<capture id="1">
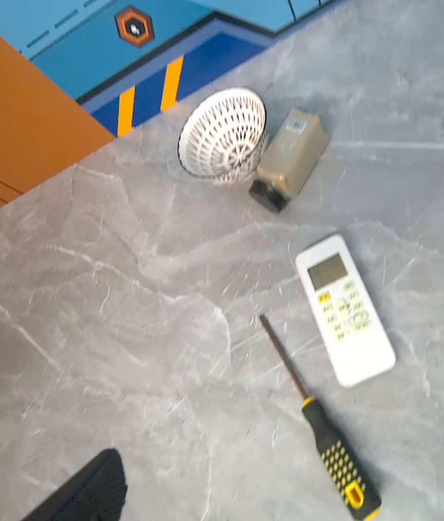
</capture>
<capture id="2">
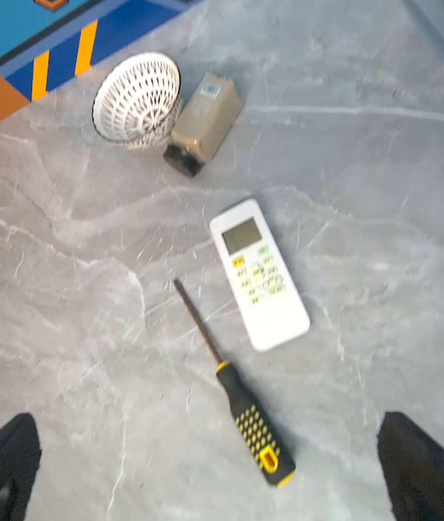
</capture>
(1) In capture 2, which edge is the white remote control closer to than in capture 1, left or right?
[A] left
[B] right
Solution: A
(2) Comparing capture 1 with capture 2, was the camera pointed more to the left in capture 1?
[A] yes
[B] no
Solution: A
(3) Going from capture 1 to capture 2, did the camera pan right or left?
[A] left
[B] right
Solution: B
